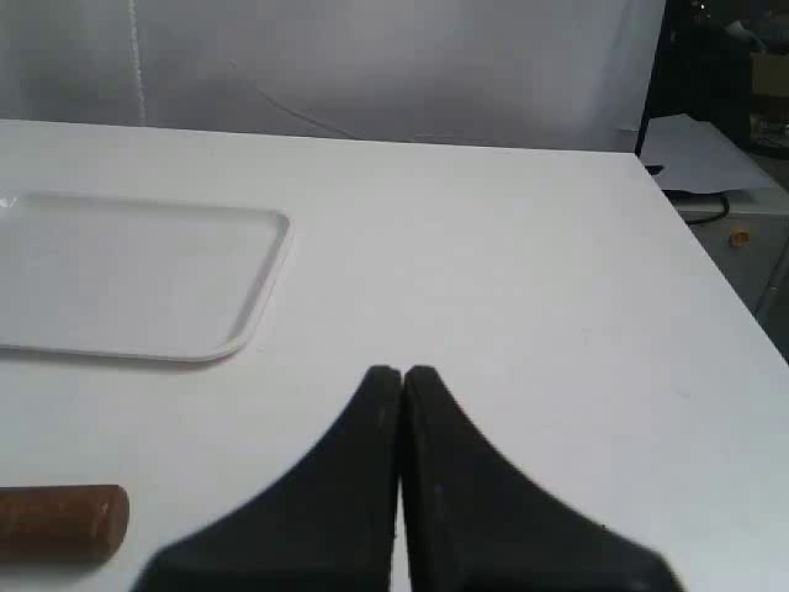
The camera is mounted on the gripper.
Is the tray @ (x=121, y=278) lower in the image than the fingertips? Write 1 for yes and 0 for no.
0
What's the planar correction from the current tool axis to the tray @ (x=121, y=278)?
left by 0.200 m and down by 0.090 m
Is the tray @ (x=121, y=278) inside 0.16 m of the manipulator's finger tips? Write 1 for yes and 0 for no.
0
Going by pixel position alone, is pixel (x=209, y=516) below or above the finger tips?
below
